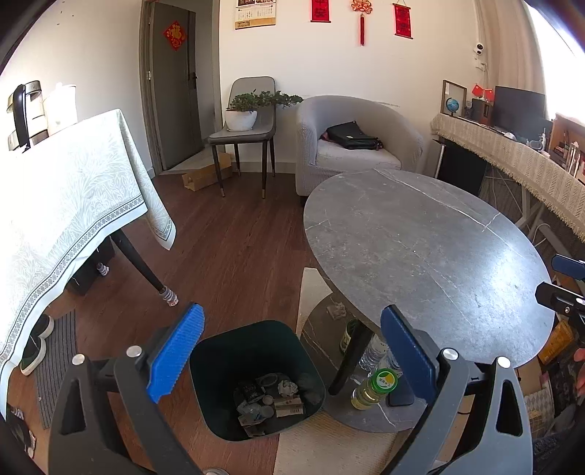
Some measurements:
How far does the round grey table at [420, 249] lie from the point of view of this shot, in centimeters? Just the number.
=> 25.2
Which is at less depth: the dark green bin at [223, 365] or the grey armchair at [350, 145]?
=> dark green bin
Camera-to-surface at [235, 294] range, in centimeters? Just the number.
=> 84.1
